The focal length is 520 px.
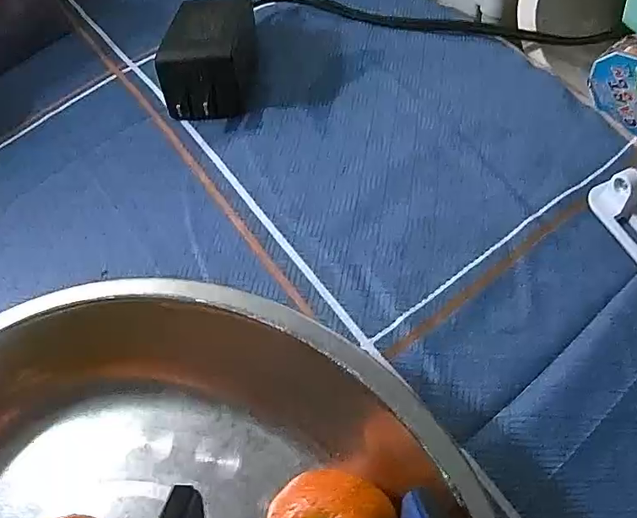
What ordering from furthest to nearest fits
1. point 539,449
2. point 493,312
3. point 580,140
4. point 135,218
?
point 580,140
point 135,218
point 493,312
point 539,449

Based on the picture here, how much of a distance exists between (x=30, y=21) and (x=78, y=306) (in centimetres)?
26.4

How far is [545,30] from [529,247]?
0.167 meters

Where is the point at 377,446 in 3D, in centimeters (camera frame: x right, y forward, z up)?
(1.7, 13.8, -5.3)

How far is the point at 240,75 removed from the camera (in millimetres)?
231

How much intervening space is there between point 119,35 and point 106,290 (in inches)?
9.10

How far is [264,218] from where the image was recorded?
211 millimetres

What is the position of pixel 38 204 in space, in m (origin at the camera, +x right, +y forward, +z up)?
(-0.134, 0.226, 0.032)

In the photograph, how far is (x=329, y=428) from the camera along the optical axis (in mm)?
150

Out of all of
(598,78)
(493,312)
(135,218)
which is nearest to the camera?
(493,312)

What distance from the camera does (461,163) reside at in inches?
8.89

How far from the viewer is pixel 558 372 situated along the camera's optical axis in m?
0.170

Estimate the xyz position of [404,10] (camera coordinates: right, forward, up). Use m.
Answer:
(0.055, 0.304, 0.163)

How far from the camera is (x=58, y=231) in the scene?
0.215 m

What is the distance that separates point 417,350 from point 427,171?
0.086 metres

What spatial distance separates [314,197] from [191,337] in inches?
3.36

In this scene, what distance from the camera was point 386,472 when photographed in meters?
0.138

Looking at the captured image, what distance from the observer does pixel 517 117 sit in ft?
0.802

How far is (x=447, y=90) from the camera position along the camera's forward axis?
0.255 meters

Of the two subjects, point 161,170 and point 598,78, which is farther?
point 598,78

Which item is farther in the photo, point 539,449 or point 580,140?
point 580,140

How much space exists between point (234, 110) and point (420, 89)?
9.4 centimetres

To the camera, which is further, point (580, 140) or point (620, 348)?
point (580, 140)
